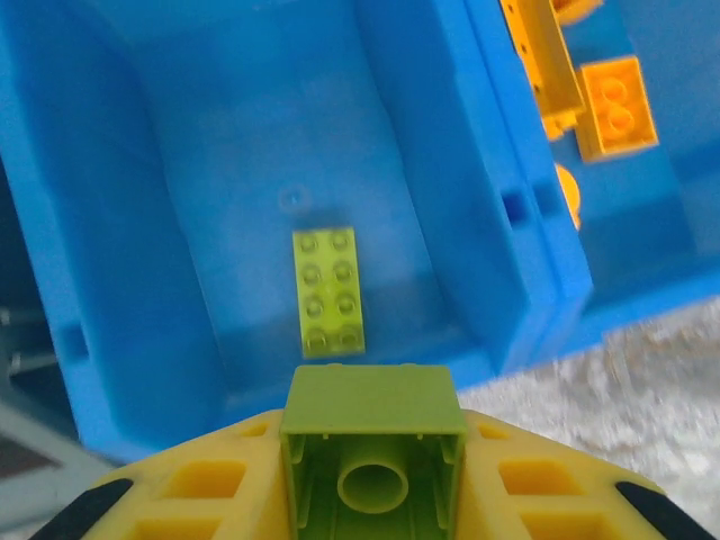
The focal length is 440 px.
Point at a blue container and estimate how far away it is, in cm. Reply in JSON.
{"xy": [146, 225], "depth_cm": 20.1}
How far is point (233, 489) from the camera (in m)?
0.070
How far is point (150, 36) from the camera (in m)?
0.236
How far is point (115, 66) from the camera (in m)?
0.218
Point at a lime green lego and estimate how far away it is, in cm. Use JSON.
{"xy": [374, 396], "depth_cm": 8.0}
